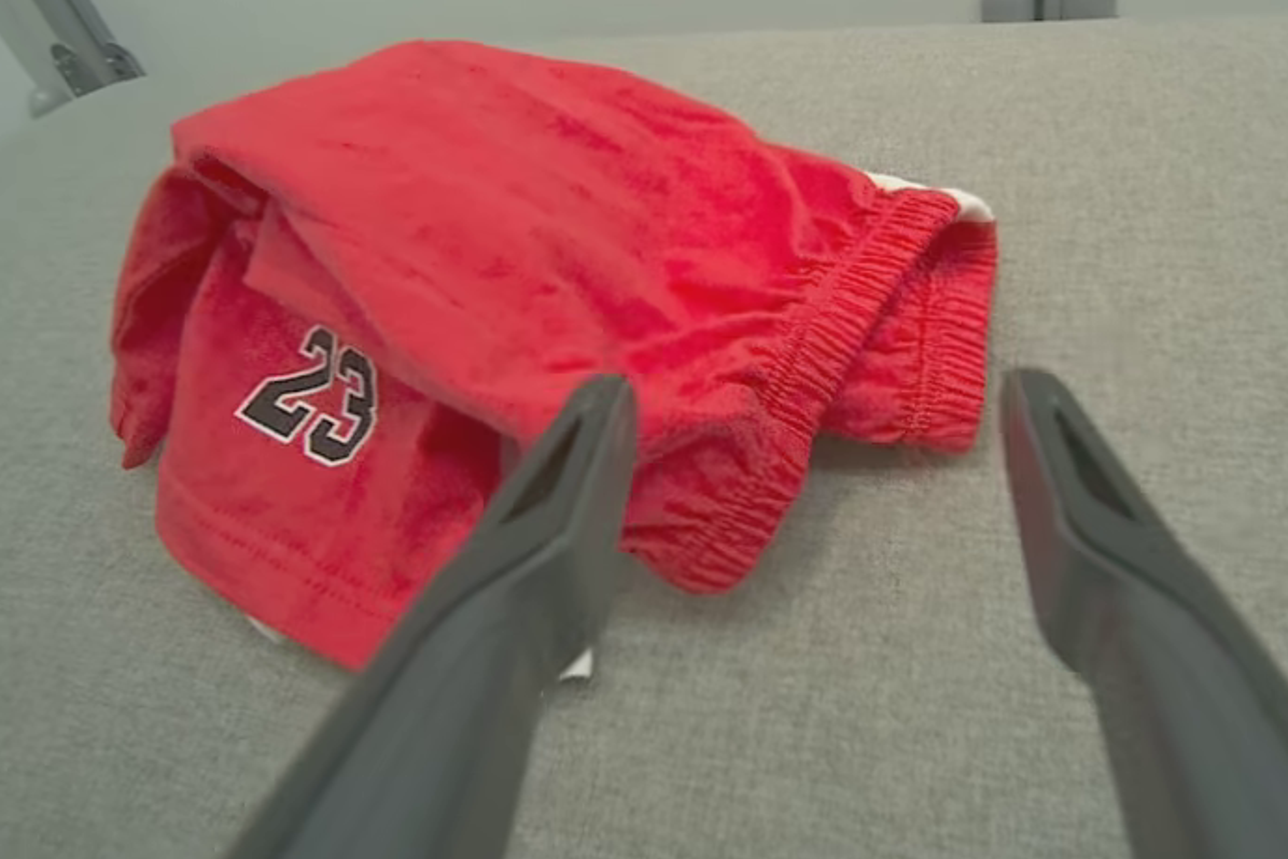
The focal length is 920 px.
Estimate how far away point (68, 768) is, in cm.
22.5
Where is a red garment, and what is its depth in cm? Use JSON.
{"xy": [462, 223], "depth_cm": 20.6}
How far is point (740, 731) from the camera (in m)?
0.200
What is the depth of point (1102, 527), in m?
0.088
